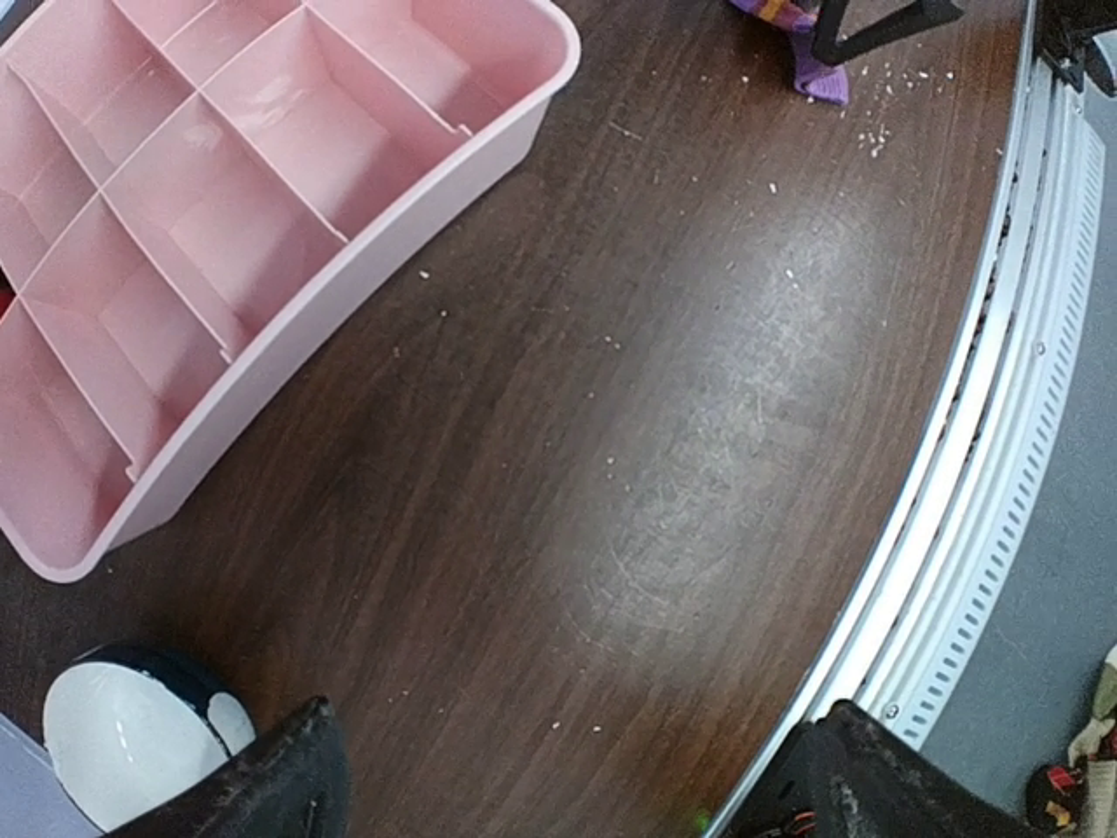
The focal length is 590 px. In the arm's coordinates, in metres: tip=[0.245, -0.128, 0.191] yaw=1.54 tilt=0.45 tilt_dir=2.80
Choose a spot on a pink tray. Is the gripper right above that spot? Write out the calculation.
Pink tray: pixel (222, 166)
Spot straight below the gripper: (523, 550)
Offset right in the picture ≈ -0.156 m
Offset up in the picture ≈ 0.189 m
Picture right, in the arm's axes = (cos(yaw), sin(yaw)) = (cos(1.54), sin(1.54)) = (0.031, 1.000)
Picture up, in the arm's axes = (-sin(yaw), cos(yaw)) = (-1.000, 0.031)
Move = offset right · picture right + offset up · picture up = -0.156 · (0.031, 1.000) + 0.189 · (-1.000, 0.031) = (-0.194, -0.150) m
New position = tip + move = (0.245, -0.128) + (-0.194, -0.150) = (0.051, -0.278) m
Length of the move = √((-0.194)² + (-0.150)²) = 0.245 m
Lined up (within 0.02 m)? 0.245 ≥ 0.02, so no
